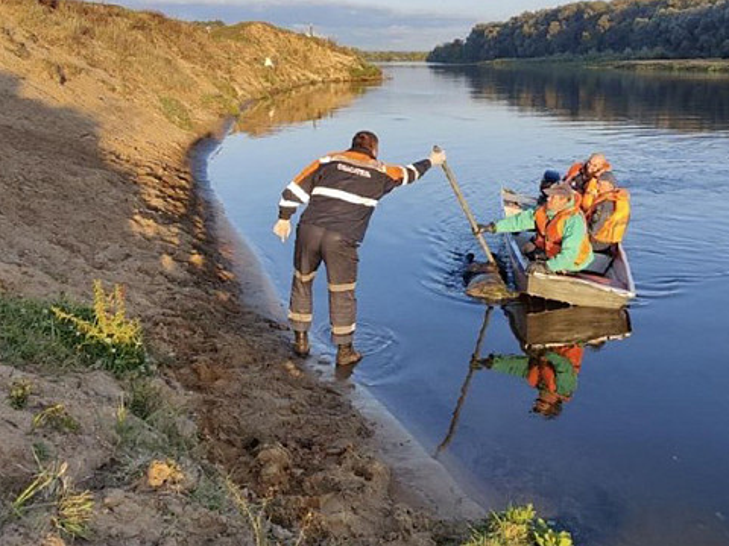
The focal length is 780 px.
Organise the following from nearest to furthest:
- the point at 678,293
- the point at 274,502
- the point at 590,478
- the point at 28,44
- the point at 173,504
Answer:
the point at 173,504 → the point at 274,502 → the point at 590,478 → the point at 678,293 → the point at 28,44

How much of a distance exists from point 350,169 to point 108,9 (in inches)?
1190

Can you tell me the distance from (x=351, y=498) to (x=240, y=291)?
5.74 meters

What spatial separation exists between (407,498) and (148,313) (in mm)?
3710

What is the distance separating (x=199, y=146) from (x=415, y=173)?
16.9 metres

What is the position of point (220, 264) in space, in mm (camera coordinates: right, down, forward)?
(-2160, -137, 11692)

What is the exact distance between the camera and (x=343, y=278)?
8.22 m

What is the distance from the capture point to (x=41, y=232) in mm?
9458

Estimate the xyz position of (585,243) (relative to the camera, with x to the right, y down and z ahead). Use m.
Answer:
(2.82, -0.39, 9.92)

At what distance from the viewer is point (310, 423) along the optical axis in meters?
6.70

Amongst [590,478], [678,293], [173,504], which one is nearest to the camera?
[173,504]

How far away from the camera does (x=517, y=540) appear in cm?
485

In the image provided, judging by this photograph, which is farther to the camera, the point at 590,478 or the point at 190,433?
the point at 590,478

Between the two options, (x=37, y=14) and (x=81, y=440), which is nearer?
(x=81, y=440)

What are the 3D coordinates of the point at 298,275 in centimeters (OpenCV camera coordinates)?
(-71, 2, 829)

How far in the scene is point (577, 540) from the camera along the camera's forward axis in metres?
5.62

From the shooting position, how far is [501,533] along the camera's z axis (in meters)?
4.88

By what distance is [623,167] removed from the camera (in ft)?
73.3

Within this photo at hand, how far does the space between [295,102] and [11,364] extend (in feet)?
132

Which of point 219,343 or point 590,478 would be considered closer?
point 590,478

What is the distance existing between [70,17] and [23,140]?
16175 mm

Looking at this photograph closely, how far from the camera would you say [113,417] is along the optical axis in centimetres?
499

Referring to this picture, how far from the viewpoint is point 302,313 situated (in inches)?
330
